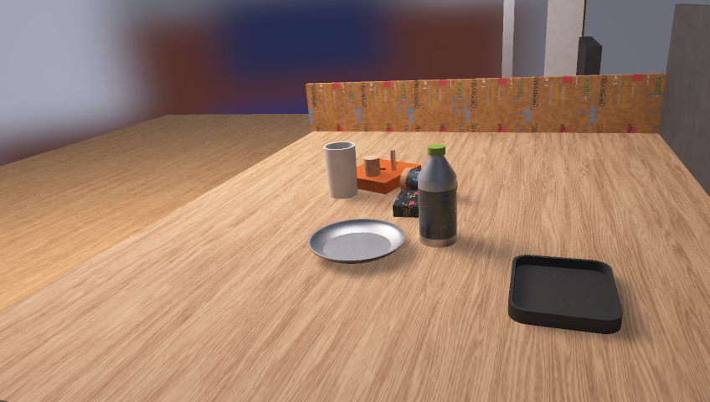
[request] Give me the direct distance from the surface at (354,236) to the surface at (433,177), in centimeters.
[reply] Approx. 19.2 cm
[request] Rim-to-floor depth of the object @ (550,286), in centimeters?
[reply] Approx. 1.5 cm
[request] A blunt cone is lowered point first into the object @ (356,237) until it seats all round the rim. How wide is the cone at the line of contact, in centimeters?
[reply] Approx. 16.3 cm
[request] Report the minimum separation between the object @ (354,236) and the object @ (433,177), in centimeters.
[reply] Approx. 2.8 cm
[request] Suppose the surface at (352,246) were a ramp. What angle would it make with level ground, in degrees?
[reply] Approx. 0 deg
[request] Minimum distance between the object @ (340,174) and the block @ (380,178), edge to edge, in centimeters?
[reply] Approx. 1.0 cm
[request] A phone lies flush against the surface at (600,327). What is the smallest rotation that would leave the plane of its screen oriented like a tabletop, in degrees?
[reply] Approx. 90 deg
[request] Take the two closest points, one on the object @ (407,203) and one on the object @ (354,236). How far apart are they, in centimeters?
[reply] Approx. 7.0 cm
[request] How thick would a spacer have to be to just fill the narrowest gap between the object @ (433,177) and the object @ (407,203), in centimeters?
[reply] Approx. 7.5 cm
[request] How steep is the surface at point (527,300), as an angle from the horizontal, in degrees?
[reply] Approx. 0 deg
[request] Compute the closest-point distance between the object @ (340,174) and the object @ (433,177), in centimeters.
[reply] Approx. 26.0 cm
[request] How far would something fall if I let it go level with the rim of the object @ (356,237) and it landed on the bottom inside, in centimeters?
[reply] Approx. 1.7 cm
